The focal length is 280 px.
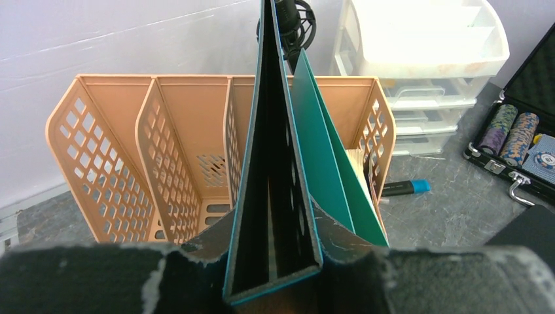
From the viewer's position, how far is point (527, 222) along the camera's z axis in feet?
1.649

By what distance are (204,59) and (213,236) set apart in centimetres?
52.4

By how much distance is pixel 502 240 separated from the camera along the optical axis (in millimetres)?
483

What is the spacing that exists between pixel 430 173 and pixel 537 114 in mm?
314

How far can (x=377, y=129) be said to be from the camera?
304mm

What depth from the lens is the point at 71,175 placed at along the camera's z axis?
284 millimetres

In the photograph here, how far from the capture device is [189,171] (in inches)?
16.83

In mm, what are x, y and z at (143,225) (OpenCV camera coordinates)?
(-222, 108, 449)

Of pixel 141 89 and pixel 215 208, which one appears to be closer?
pixel 141 89

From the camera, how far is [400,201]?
0.531 metres

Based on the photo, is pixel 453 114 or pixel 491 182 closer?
pixel 453 114

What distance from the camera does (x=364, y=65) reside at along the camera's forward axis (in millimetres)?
423

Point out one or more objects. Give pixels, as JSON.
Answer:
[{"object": "green folder", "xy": [327, 170]}]

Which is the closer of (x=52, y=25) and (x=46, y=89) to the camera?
(x=52, y=25)

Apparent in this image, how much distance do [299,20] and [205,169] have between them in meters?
0.267

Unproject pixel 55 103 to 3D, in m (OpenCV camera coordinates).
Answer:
(-0.361, -0.087, 0.447)

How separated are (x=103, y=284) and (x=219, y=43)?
564 mm

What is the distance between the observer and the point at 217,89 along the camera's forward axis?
320mm
